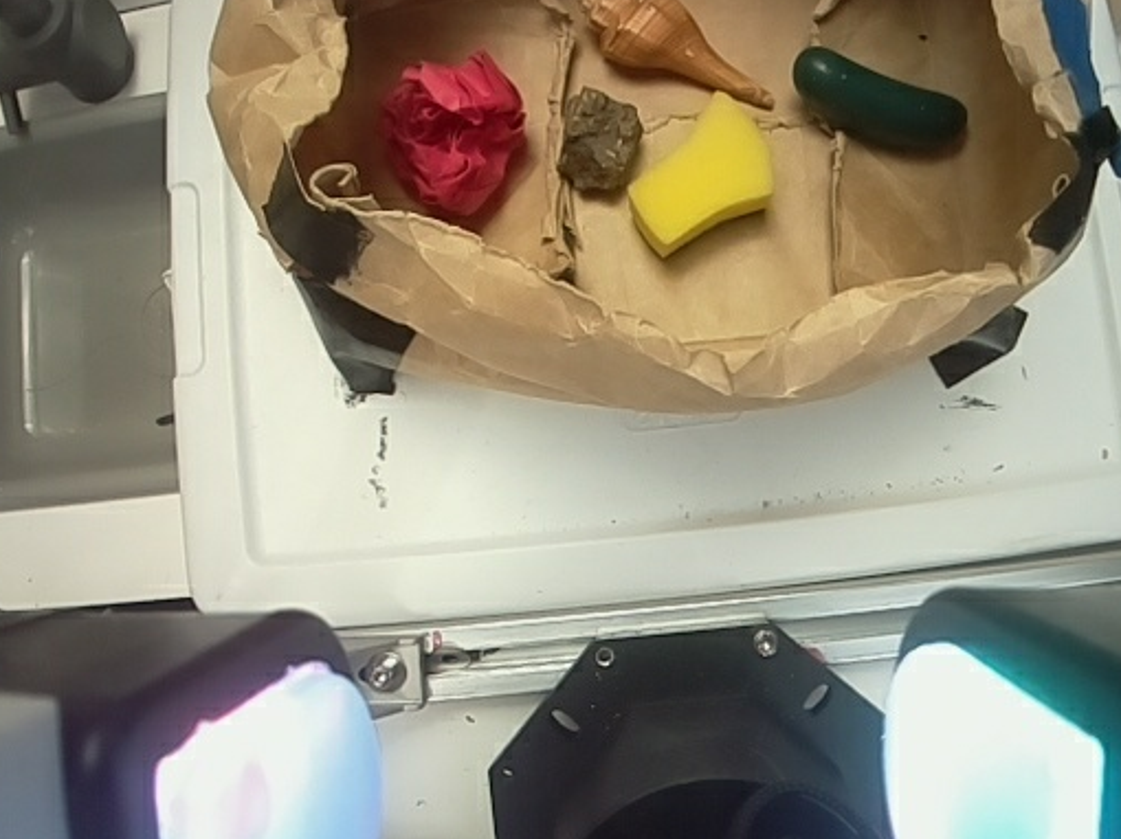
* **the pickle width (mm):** 25
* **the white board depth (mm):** 280
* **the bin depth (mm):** 160
